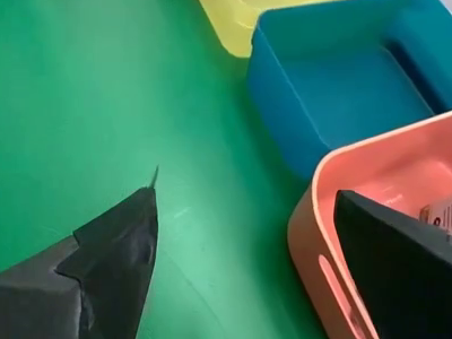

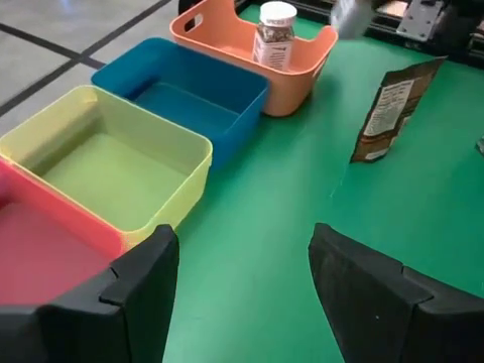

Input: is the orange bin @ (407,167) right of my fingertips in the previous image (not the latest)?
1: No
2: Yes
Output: 2
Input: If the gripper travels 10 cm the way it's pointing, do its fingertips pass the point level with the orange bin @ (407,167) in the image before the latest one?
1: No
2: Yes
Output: 1
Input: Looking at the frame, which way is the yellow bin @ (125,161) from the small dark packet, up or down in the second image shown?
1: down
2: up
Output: 1
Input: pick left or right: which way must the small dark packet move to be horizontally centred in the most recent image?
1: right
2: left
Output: 2
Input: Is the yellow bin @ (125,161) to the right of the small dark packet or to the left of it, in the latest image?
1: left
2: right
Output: 1
